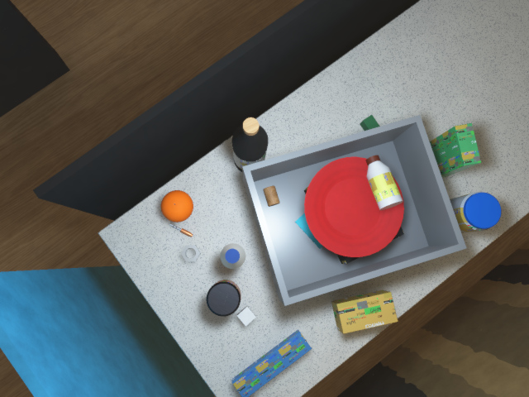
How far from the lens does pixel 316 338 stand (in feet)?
3.771

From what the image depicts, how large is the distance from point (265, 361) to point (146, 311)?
81.0 cm

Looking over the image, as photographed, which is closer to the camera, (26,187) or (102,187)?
(102,187)

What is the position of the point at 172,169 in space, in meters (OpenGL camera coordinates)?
(-0.274, 0.085, -1.444)

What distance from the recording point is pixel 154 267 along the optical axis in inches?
45.44

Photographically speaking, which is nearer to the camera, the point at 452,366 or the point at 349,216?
the point at 349,216

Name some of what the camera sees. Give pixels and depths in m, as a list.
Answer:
- bottle (382, 184): 1.034 m
- box (455, 150): 1.058 m

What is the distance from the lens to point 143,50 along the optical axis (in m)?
2.155

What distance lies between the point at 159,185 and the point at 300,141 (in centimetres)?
52.0

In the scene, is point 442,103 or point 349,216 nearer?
point 349,216

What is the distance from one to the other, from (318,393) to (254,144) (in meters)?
1.402

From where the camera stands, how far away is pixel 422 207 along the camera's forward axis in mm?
1150

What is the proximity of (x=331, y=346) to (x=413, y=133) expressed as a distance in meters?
0.527

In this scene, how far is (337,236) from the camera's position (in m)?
1.083

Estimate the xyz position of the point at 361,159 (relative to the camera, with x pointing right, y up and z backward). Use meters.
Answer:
(0.217, 0.088, -1.089)

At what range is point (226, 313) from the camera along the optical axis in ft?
3.414

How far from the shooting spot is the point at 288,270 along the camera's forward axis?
1163 millimetres

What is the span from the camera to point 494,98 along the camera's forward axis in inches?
48.89
